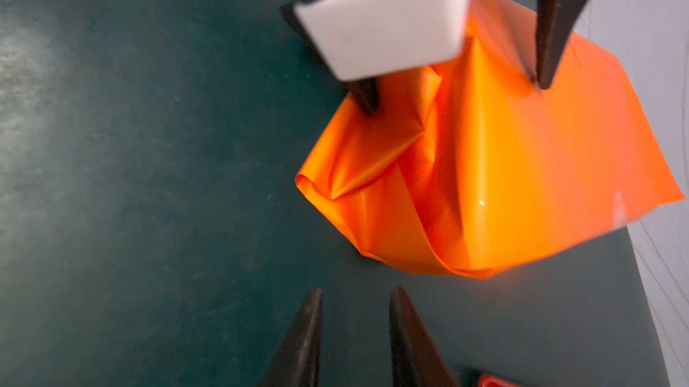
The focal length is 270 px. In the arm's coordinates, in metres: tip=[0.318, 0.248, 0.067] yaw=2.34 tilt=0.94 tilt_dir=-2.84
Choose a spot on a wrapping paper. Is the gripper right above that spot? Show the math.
Wrapping paper: pixel (500, 176)
Where the gripper would land: (349, 308)
Gap right in the image ~ 0.052 m
Gap up in the image ~ 0.045 m
Image right, in the arm's axes = (cos(yaw), sin(yaw)) = (cos(2.34), sin(2.34)) = (-0.696, 0.718)
Image up, in the arm's axes = (-sin(yaw), cos(yaw)) = (-0.718, -0.696)
Move = gap right * image right + gap up * image up = 0.052 * (-0.696, 0.718) + 0.045 * (-0.718, -0.696) = (-0.069, 0.006) m
Goal = tip + move = (0.318, 0.248) + (-0.069, 0.006) = (0.249, 0.254) m
Length of the move = sqrt((-0.069)**2 + 0.006**2) = 0.069 m
Lined up (within 0.02 m)? 0.069 >= 0.02, so no
